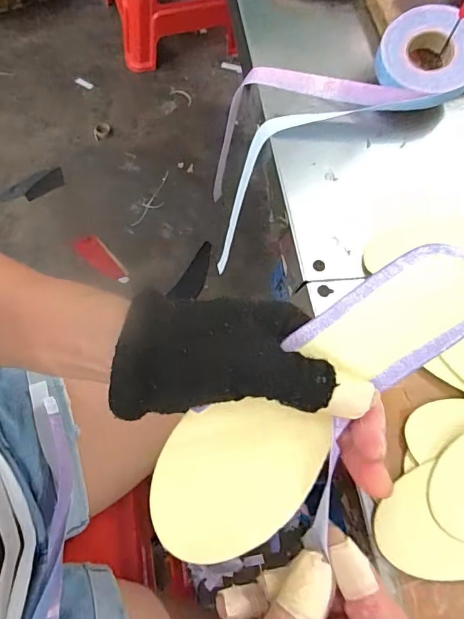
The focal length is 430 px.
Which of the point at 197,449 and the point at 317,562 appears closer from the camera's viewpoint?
the point at 317,562

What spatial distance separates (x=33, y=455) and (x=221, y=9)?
4.359 ft

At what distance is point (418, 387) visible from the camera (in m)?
0.331

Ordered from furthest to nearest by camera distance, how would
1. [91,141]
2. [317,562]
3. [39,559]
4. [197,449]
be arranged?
[91,141]
[39,559]
[197,449]
[317,562]

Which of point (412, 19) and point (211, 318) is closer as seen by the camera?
point (211, 318)

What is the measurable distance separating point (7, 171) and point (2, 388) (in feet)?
3.295

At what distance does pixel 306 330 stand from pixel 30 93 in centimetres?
141.5

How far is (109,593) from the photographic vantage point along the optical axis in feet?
1.274

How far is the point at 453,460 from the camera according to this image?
307 millimetres

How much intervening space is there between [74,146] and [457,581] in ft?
4.198

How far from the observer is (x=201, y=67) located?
135.5cm

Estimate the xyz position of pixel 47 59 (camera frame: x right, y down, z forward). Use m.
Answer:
(-0.607, -0.816, 1.311)

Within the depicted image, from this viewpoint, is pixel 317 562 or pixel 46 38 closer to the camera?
pixel 317 562

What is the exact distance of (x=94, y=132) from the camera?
121.0cm

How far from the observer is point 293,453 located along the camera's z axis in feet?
0.674

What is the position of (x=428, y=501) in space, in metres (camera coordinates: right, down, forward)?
(0.123, 0.122, 0.297)

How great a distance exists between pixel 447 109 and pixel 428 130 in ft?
0.089

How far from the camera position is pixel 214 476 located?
0.213 meters

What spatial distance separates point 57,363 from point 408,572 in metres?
0.248

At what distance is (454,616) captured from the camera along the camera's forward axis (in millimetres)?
279

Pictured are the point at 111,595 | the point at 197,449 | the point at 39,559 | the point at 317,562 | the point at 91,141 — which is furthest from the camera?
the point at 91,141

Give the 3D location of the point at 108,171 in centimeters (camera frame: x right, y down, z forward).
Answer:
(-36.7, -40.4, 120.2)

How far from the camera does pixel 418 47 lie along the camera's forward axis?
1.396 ft
